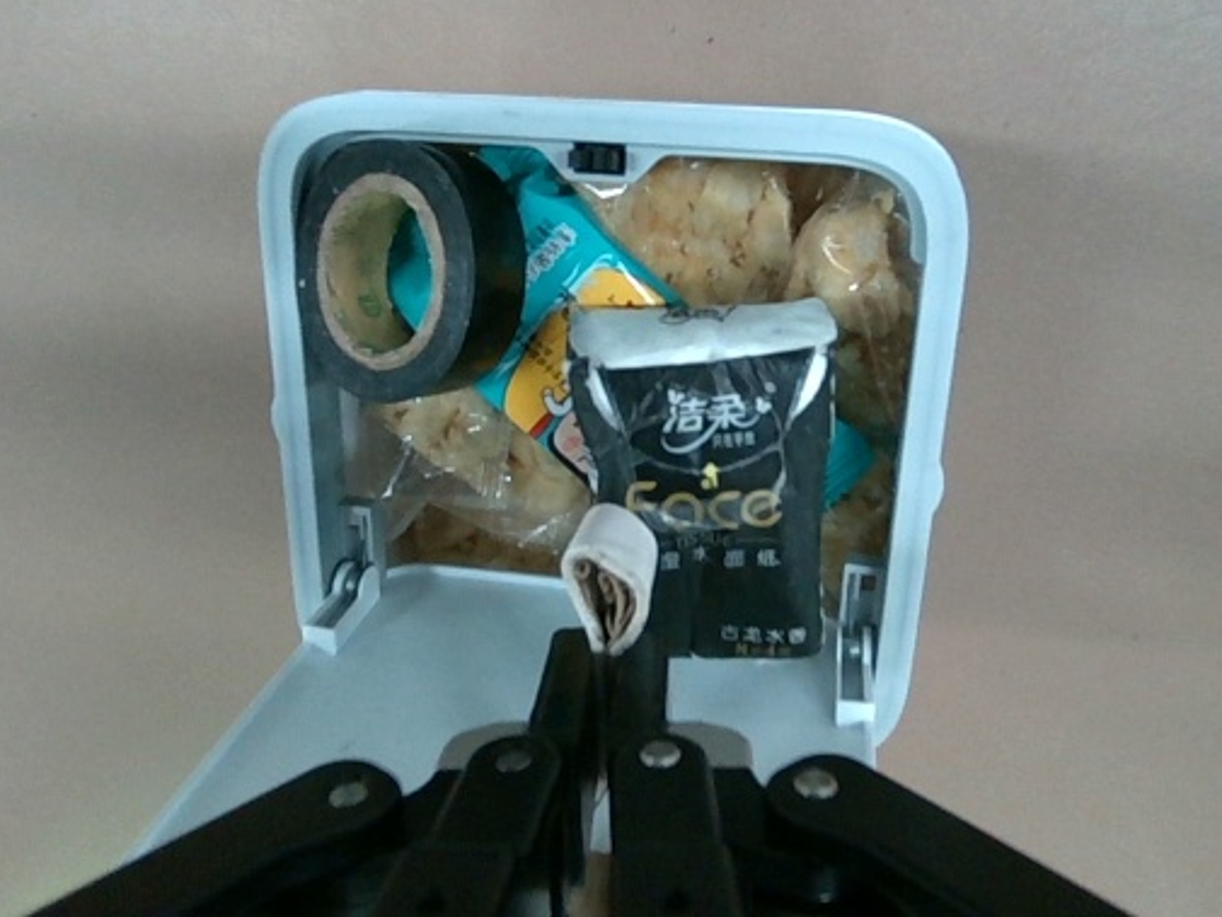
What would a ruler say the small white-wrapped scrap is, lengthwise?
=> 2.6 cm
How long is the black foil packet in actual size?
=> 7.4 cm
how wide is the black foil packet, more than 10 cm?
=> no
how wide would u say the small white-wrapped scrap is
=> 1.5 cm
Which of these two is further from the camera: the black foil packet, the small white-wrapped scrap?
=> the black foil packet
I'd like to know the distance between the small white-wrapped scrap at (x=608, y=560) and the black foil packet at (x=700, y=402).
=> 3.8 cm
